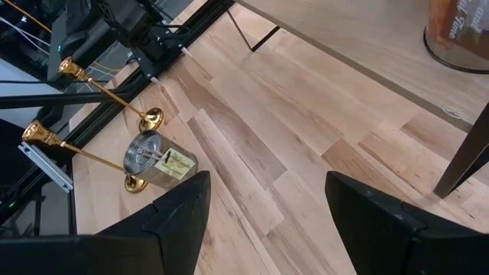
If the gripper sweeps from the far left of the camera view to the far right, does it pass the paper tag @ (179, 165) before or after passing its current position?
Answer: before
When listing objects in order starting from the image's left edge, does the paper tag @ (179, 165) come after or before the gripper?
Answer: before
